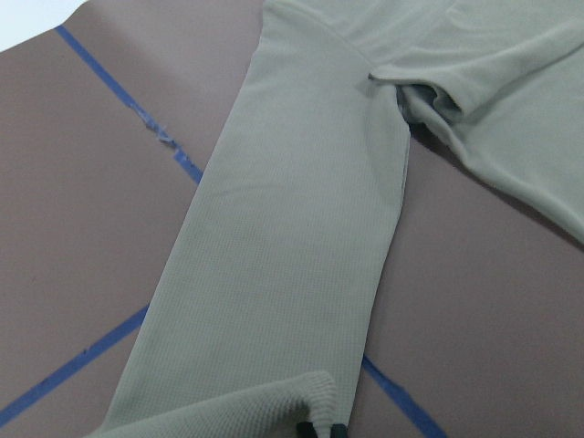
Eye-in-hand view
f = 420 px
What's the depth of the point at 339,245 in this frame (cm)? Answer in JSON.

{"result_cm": 31.1}

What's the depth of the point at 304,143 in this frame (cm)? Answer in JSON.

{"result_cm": 37.1}

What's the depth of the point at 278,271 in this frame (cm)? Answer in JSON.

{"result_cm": 30.4}

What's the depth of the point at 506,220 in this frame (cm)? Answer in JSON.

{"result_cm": 30.9}

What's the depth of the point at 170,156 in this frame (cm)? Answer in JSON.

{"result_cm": 37.8}

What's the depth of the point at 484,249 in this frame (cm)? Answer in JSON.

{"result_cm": 29.8}

